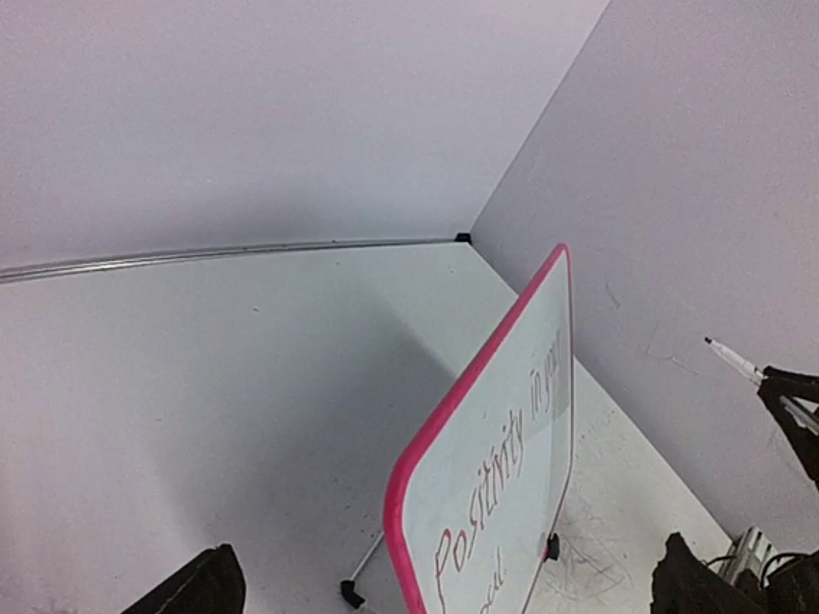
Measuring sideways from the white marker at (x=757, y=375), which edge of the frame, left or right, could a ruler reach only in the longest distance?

Left

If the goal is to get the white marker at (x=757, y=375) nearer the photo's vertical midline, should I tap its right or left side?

Right

